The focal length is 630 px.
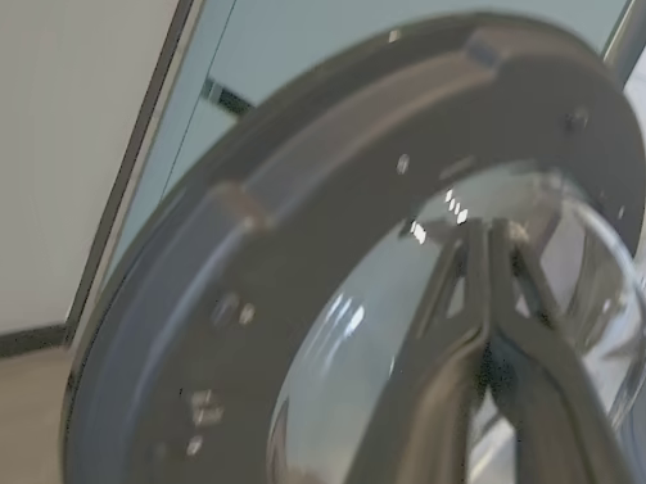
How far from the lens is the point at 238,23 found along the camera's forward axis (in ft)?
2.797

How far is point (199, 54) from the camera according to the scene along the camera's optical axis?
0.903 m

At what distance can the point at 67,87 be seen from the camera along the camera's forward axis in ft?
2.902

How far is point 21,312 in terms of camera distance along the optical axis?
1.036 metres

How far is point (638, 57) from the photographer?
1.821 feet

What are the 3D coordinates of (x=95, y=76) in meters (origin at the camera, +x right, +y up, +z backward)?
(-0.290, 0.218, -0.897)

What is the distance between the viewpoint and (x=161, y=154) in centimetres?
97.5

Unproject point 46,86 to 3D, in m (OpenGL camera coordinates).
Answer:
(-0.336, 0.196, -0.870)

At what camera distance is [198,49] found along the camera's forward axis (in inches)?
35.60

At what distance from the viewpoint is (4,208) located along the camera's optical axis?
932 mm

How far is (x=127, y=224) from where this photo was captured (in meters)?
1.028

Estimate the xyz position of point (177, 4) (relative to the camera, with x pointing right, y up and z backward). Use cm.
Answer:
(-19.7, 32.5, -90.2)

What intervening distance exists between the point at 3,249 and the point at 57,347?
0.753 ft
